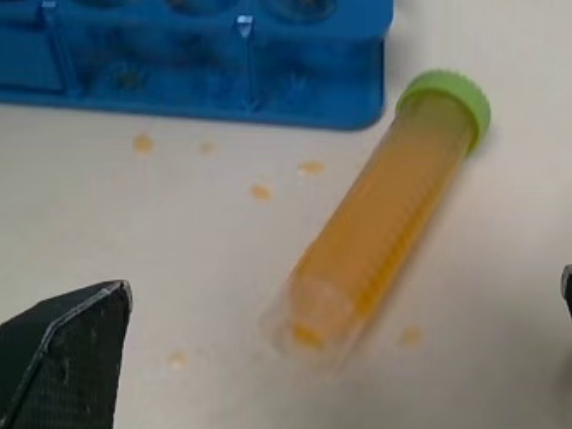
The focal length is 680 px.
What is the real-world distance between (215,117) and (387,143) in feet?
0.240

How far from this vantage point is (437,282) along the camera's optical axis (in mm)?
225

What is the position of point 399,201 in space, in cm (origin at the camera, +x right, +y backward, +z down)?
(3.7, -22.2, -0.4)

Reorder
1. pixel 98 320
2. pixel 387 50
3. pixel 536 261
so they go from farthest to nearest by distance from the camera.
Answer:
pixel 387 50, pixel 536 261, pixel 98 320

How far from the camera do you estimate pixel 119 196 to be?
249 millimetres

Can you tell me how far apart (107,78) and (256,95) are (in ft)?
0.199

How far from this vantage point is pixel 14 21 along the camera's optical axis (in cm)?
25.5

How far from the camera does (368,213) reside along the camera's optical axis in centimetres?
21.6

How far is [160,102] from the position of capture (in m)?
0.270

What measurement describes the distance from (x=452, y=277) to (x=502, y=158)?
0.061 metres

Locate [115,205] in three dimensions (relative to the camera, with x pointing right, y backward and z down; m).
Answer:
(-0.062, -0.246, -0.003)

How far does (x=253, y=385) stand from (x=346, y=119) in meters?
0.118

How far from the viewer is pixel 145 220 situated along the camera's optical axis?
242 mm

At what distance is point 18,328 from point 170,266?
155mm

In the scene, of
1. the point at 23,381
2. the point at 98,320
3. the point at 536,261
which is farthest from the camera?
the point at 536,261

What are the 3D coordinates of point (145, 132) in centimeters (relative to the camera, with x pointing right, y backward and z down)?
(-5.6, -27.1, -3.2)

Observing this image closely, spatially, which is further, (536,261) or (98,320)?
(536,261)

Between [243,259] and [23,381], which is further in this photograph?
[243,259]

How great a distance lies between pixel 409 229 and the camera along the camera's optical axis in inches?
8.72

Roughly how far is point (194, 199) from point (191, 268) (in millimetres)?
31

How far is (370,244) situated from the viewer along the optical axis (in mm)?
211

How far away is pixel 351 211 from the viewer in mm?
218

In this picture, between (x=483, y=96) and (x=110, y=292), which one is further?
(x=483, y=96)
